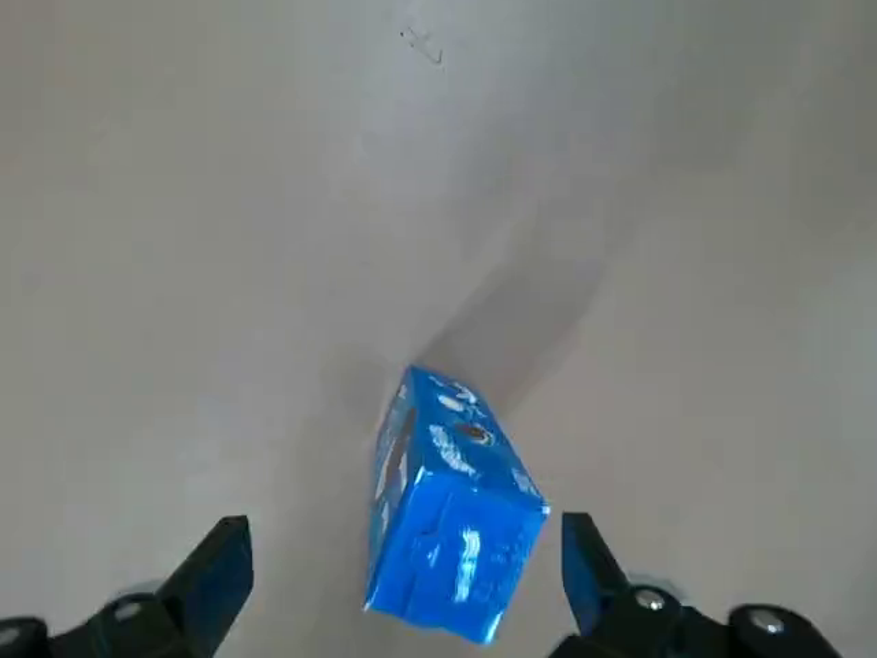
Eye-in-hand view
Depth-wise, along the approach, the packet at (447, 528) lies in front of the fingers by 1.4 inches.
Pointing the fingers straight at the packet at (447, 528) calls for a shift of 0.4 inches to the right and 0.9 inches down.
